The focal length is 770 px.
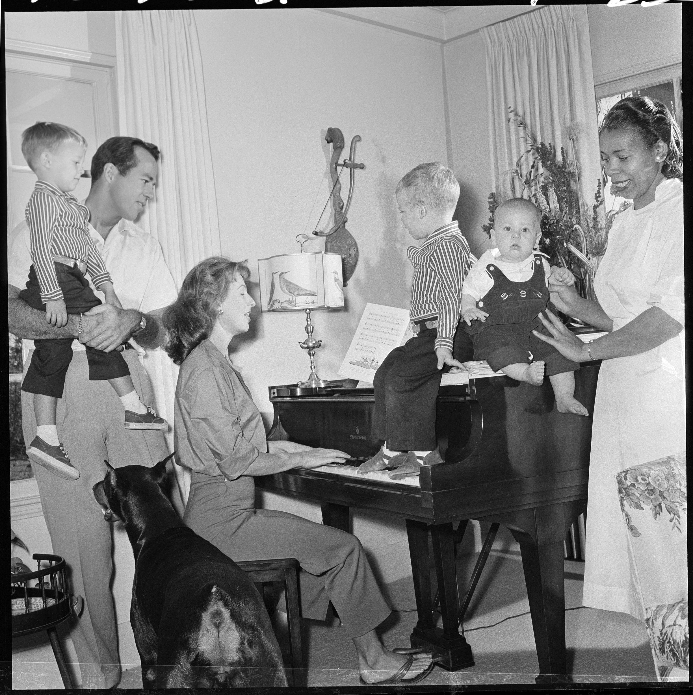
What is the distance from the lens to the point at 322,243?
3.17 metres

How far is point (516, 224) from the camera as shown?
261 cm

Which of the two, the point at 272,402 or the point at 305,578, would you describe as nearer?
the point at 305,578

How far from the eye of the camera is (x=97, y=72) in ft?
8.94

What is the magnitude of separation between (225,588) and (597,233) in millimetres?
1756

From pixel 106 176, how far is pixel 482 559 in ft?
7.08

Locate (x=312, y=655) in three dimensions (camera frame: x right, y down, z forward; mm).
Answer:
(-135, 1230, 3082)

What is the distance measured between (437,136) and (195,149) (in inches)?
36.8

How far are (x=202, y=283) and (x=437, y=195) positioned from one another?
2.97ft

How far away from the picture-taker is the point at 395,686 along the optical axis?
2.70 meters

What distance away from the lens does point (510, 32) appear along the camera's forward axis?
2875mm

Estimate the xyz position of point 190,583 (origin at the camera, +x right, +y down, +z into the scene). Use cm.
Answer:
(-45, 67, 221)

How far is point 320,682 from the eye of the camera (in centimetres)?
268

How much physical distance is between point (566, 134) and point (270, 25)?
118 centimetres

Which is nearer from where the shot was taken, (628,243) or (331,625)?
(628,243)

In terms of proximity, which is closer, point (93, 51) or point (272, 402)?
point (93, 51)

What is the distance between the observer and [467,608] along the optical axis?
3.33 meters

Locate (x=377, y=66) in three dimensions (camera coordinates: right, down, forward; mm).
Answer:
(121, -1092, 2994)

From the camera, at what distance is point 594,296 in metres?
2.76

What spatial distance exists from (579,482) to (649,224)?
92cm

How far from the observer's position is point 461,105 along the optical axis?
118 inches
